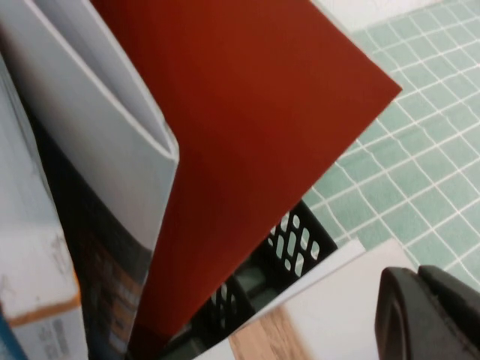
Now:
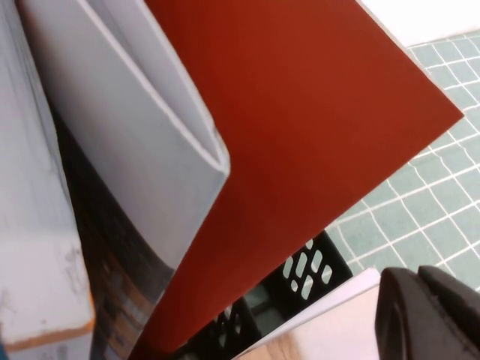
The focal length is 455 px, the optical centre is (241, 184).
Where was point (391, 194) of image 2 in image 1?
[377, 168]
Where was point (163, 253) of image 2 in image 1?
[141, 236]
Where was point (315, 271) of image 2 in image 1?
[304, 248]
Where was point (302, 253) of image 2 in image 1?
[291, 233]
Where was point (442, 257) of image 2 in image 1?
[431, 225]
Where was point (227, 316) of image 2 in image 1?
[224, 297]
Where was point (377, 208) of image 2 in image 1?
[364, 184]
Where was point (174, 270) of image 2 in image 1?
[152, 251]
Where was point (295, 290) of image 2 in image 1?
[289, 269]
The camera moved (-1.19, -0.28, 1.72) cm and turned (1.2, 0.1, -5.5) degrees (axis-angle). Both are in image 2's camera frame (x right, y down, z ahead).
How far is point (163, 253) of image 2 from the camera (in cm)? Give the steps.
Match in image 1: (141, 236)
Lens distortion: small
Corrected for the turn = (141, 236) rotated by (-1.2, -0.1, 5.5) degrees = (135, 236)
Shift in x = 135 − 163 = -28 px
Pixels from centre = 135 − 241 = -106 px
Depth = (focal length × move right − pixels from centre × move ahead) ÷ shift = (455 × (-1.19) − (-106) × 1.72) ÷ (-28) = (-541.45 − (-182.32)) ÷ (-28) = -359.13 ÷ (-28) = 12.8 cm
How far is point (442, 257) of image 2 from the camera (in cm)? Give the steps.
Match in image 1: (431, 225)
Lens distortion: small
Corrected for the turn = (431, 225) rotated by (-1.2, -0.1, 5.5) degrees = (425, 253)
Shift in x = 425 − 442 = -17 px
Pixels from centre = 425 − 241 = 184 px
Depth = (focal length × move right − pixels from centre × move ahead) ÷ shift = (455 × (-1.19) − 184 × 1.72) ÷ (-17) = (-541.45 − 316.48) ÷ (-17) = -857.93 ÷ (-17) = 50.5 cm
